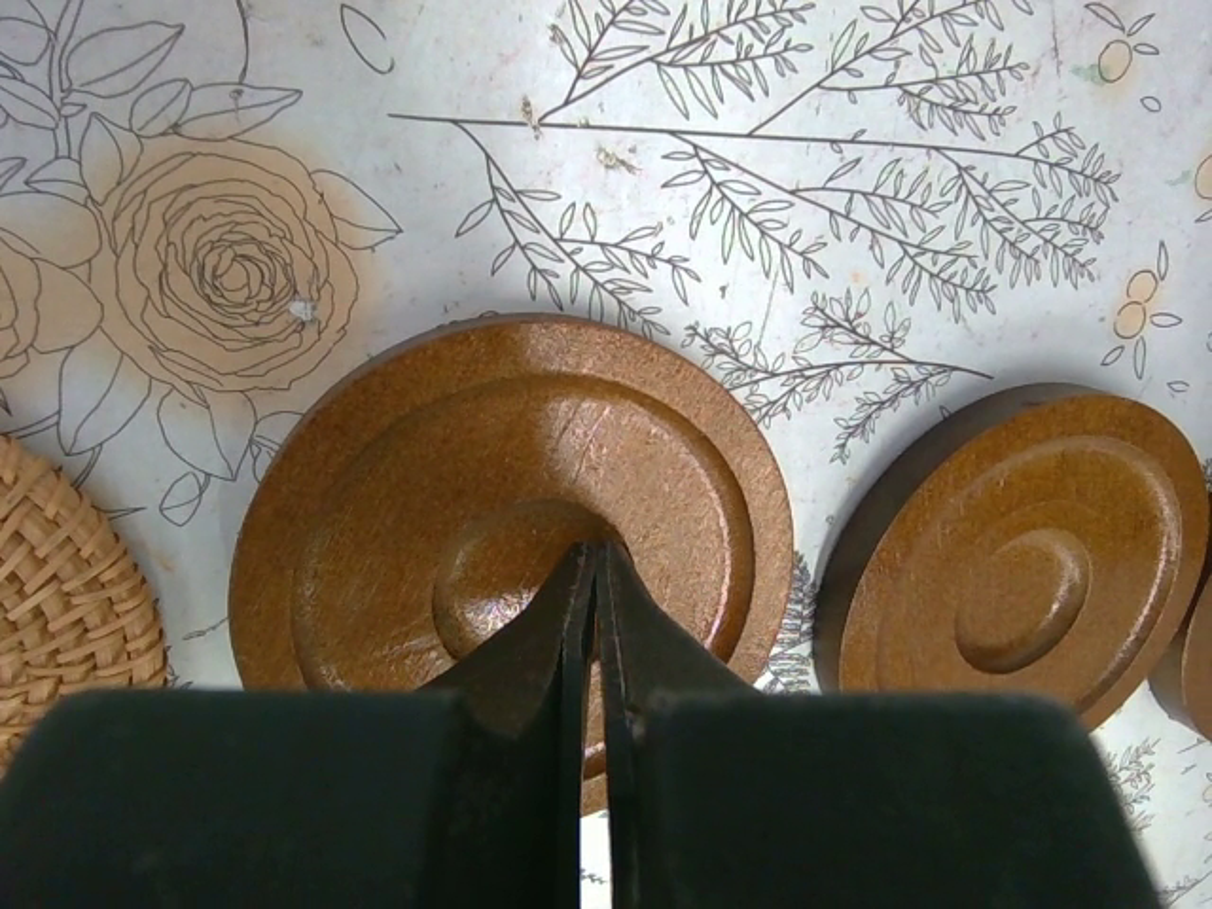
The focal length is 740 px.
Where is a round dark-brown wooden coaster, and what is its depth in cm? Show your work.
Position in the image: (423, 500)
Endpoints: (251, 511), (785, 493)
Apparent span = √((785 - 251)² + (511 - 493)²) = 534 px
Physical span ≈ 9.9 cm
Distance = focal length × physical span / apparent span = 740 × 9.9 / 534 = 13.7 cm
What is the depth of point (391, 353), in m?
0.12
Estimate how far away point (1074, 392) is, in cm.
16.4
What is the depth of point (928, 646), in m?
0.18
